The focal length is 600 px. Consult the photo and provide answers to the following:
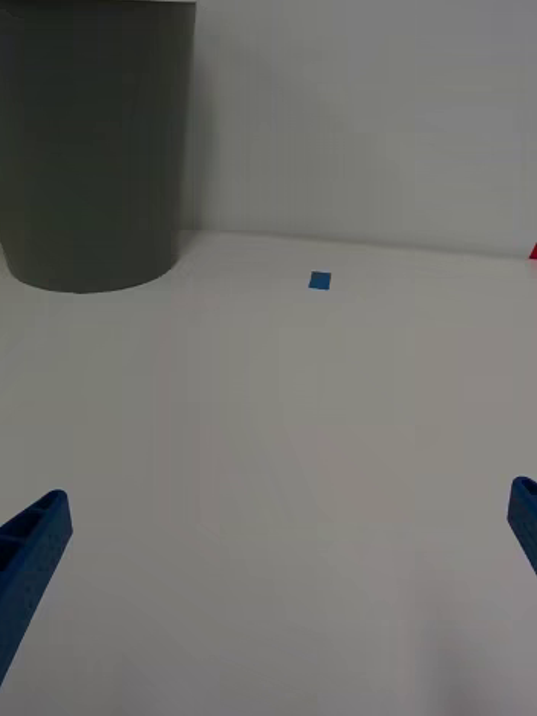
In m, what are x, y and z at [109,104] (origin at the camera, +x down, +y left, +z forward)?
(-0.187, 0.117, 0.434)

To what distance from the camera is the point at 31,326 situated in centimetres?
46.5

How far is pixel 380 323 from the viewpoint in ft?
1.635

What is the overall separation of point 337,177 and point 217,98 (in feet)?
0.479

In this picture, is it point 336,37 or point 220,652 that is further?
point 336,37

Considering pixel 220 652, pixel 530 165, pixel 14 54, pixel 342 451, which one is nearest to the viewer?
pixel 220 652

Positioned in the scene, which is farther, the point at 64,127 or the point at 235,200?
the point at 235,200

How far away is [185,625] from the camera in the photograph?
0.845ft

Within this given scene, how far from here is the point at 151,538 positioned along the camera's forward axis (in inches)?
11.67

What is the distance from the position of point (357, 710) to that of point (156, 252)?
0.408m

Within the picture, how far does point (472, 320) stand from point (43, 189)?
36.8 centimetres

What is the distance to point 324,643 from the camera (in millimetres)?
253

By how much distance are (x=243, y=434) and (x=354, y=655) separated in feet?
0.490

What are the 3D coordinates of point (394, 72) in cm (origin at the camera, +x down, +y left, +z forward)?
(-27.4, -12.0, 55.7)

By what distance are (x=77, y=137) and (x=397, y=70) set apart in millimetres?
310

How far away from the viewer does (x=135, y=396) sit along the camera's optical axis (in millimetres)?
395

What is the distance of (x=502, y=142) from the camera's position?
0.580 meters

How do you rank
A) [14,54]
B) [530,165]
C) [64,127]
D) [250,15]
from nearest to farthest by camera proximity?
[14,54]
[64,127]
[250,15]
[530,165]

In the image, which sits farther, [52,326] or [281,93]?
[281,93]

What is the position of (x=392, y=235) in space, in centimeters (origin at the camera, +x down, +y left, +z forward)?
(-13.5, -13.6, 64.7)

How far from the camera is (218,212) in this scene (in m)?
0.657

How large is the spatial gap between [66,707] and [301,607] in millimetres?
100

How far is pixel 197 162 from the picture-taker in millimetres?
628
